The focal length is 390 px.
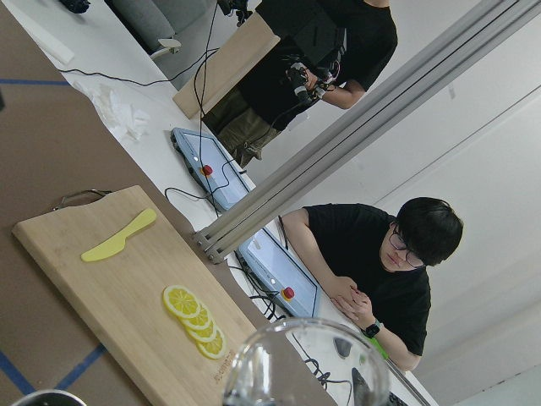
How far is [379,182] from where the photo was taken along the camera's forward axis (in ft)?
8.239

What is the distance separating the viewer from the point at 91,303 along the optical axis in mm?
450

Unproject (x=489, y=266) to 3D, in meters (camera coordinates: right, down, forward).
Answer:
(1.396, 0.412, 2.496)

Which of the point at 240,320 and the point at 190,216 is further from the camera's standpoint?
the point at 190,216

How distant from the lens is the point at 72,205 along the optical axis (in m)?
0.540

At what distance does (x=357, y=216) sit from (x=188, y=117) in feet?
2.208

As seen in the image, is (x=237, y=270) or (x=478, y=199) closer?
(x=237, y=270)

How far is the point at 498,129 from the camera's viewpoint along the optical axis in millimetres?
2270

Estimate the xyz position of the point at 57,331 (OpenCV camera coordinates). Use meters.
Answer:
(-0.229, 0.139, 0.418)

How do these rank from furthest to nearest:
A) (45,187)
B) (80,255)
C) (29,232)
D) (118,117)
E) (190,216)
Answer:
(190,216)
(118,117)
(45,187)
(80,255)
(29,232)

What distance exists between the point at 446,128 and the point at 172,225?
2.107 metres

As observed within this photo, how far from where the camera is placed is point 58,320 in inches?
16.77

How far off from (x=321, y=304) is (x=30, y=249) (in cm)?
91.8

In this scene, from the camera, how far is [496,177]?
7.686 ft

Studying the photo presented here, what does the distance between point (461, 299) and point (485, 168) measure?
87.8cm

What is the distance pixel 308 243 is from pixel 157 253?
0.760 m

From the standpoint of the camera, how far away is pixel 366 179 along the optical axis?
2.529 m

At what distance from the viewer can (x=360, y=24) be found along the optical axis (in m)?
1.486

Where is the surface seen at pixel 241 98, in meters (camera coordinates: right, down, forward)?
(-0.123, -0.420, 1.594)

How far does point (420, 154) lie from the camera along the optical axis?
240.6 centimetres

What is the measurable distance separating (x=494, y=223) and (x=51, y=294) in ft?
8.408

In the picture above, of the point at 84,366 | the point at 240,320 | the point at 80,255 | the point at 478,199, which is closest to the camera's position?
the point at 84,366

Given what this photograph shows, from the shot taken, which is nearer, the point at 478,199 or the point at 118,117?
the point at 118,117
